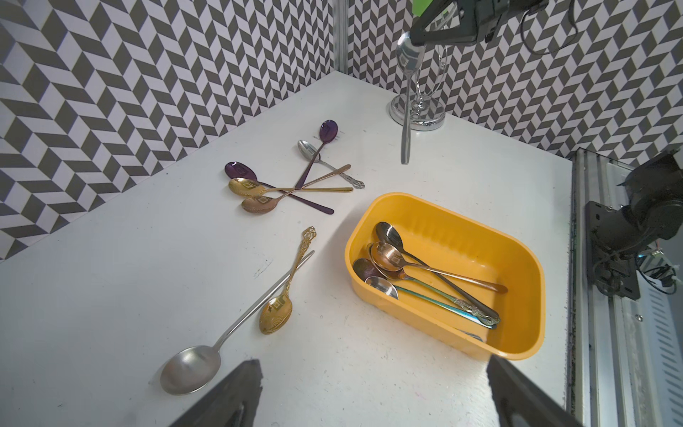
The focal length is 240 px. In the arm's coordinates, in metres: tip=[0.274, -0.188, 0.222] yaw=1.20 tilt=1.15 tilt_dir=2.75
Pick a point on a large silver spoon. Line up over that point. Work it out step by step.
Large silver spoon: pixel (192, 368)
Where the gripper would land: (348, 406)
Error right in the picture ≈ -0.178 m
Error up in the picture ≈ 0.032 m
Picture right, in the arm's axes = (cos(yaw), sin(yaw)) = (cos(1.20), sin(1.20)) = (0.362, 0.932)
Picture up, in the arm's axes = (-sin(yaw), cos(yaw)) = (-0.932, 0.362)
Move = error right × picture right + error up × picture up = -0.178 × (0.362, 0.932) + 0.032 × (-0.932, 0.362) = (-0.094, -0.154) m
New position = tip + move = (0.274, -0.188) + (-0.094, -0.154) = (0.180, -0.342) m
Distance to move = √((-0.094)² + (-0.154)²) = 0.180 m
Lined up before the move (within 0.02 m)? 0.180 ≥ 0.02, so no
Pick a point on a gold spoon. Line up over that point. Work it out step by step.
Gold spoon: pixel (275, 314)
Where the gripper would land: (348, 406)
Error right in the picture ≈ -0.092 m
Error up in the picture ≈ 0.085 m
Picture right, in the arm's axes = (cos(yaw), sin(yaw)) = (cos(1.20), sin(1.20)) = (0.362, 0.932)
Picture up, in the arm's axes = (-sin(yaw), cos(yaw)) = (-0.932, 0.362)
Move = error right × picture right + error up × picture up = -0.092 × (0.362, 0.932) + 0.085 × (-0.932, 0.362) = (-0.113, -0.055) m
New position = tip + move = (0.274, -0.188) + (-0.113, -0.055) = (0.161, -0.243) m
Distance to move = √((-0.113)² + (-0.055)²) = 0.126 m
Lined up before the move (within 0.02 m)? 0.126 ≥ 0.02, so no
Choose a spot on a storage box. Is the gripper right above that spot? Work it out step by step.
Storage box: pixel (462, 236)
Where the gripper would land: (348, 406)
Error right in the picture ≈ 0.167 m
Error up in the picture ≈ 0.197 m
Picture right, in the arm's axes = (cos(yaw), sin(yaw)) = (cos(1.20), sin(1.20)) = (0.362, 0.932)
Picture up, in the arm's axes = (-sin(yaw), cos(yaw)) = (-0.932, 0.362)
Move = error right × picture right + error up × picture up = 0.167 × (0.362, 0.932) + 0.197 × (-0.932, 0.362) = (-0.123, 0.227) m
New position = tip + move = (0.274, -0.188) + (-0.123, 0.227) = (0.151, 0.039) m
Distance to move = √((-0.123)² + 0.227²) = 0.258 m
Lined up (within 0.02 m)? 0.258 ≥ 0.02, so no
